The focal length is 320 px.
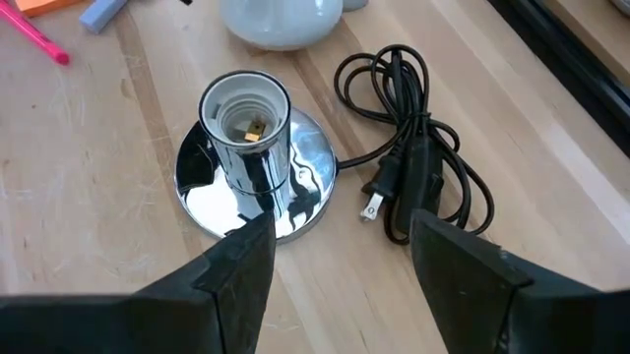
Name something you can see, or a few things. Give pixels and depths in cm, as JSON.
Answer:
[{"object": "shiny metal socket", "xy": [246, 147], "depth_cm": 13.4}]

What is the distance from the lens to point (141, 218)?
0.634 ft

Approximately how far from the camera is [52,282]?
176mm

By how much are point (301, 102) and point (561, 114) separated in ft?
0.670

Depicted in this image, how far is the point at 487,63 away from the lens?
0.265m

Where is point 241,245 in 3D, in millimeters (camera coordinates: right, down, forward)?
(-17, 17, 79)

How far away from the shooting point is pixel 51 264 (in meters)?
0.179

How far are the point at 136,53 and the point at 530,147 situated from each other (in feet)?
0.993

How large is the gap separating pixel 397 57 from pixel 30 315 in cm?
21.8

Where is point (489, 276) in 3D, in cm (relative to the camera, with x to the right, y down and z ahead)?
(3.7, 2.1, 6.6)

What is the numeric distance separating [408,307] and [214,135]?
14.4 cm

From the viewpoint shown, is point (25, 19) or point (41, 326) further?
point (25, 19)

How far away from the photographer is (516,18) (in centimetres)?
27.8

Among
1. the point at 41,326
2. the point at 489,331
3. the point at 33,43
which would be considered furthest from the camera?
the point at 33,43

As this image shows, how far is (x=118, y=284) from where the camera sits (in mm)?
178

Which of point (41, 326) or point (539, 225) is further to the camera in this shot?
point (539, 225)

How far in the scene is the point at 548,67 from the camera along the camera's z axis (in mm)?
267

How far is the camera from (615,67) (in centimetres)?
28.6
